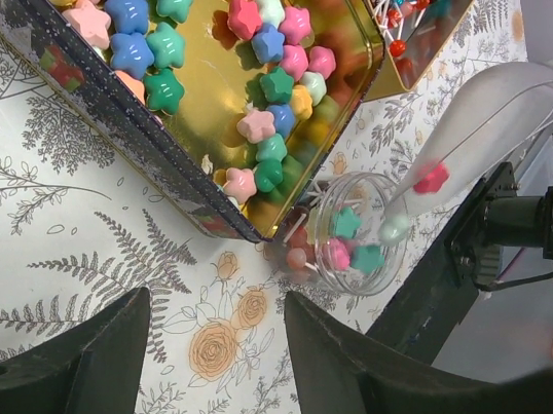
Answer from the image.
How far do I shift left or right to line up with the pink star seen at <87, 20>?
Left by 0.061 meters

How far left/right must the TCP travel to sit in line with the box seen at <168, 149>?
Left by 0.023 meters

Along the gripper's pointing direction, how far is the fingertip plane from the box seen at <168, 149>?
0.072 meters

